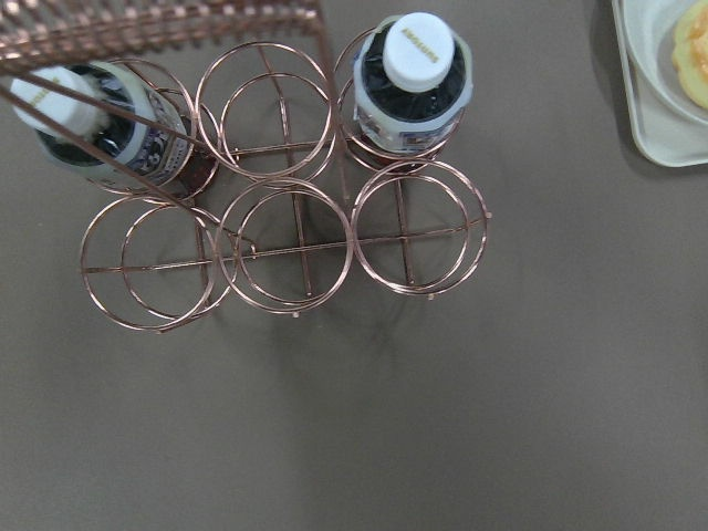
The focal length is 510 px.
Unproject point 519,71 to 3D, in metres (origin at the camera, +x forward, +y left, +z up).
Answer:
(0.438, -0.140, 0.168)

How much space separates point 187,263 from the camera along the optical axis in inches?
17.24

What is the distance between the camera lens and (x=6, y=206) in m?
0.441

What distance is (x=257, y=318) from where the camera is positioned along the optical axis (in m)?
0.441

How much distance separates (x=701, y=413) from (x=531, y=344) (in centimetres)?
15.9

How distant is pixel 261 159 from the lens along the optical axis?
44.0cm

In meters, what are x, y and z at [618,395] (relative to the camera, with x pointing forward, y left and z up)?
(0.440, -0.226, -0.109)

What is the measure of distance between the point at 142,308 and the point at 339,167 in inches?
8.16

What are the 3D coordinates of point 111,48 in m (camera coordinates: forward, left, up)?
(0.128, 0.061, 0.055)

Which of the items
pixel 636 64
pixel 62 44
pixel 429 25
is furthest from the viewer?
pixel 636 64

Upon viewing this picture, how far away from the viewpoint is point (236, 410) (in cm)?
44.1

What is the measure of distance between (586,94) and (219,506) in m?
0.472

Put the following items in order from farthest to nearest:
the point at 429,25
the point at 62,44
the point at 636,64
the point at 636,64 → the point at 429,25 → the point at 62,44

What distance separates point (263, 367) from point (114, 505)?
17.5 cm

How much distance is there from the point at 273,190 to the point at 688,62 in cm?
35.4

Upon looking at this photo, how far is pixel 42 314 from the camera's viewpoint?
1.447ft

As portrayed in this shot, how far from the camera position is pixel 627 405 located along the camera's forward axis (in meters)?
0.440

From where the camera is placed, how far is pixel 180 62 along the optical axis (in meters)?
0.440

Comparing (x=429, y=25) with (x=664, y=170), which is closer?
(x=429, y=25)

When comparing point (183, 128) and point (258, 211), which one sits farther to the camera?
point (258, 211)

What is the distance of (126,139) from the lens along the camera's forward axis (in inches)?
10.32

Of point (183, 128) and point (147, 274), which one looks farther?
point (147, 274)
